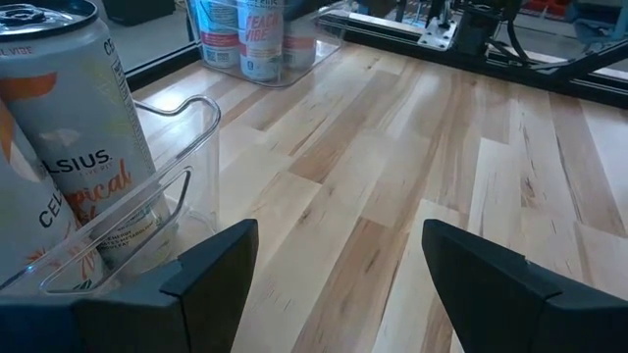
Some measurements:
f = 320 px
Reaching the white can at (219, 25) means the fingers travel 13.7 cm left, 10.3 cm up and 35.4 cm forward.
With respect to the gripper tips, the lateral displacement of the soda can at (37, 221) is 12.9 cm left.
